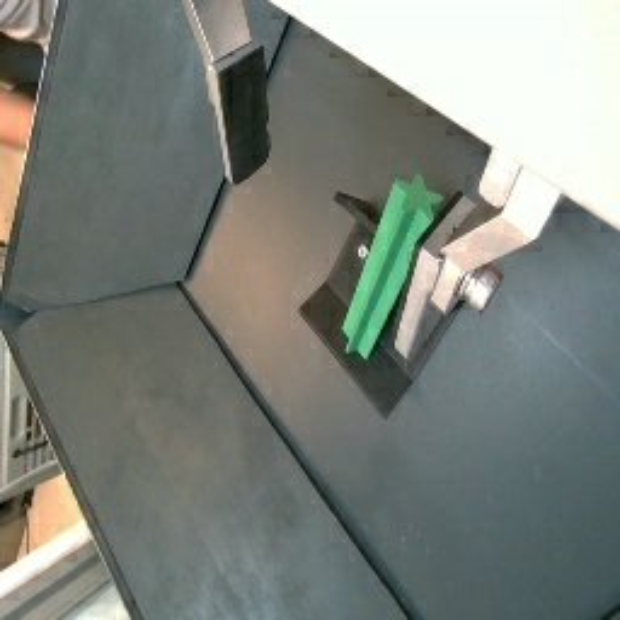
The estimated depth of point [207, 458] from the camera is forty-four centimetres.
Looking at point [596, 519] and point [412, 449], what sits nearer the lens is point [596, 519].
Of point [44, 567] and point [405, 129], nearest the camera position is point [405, 129].
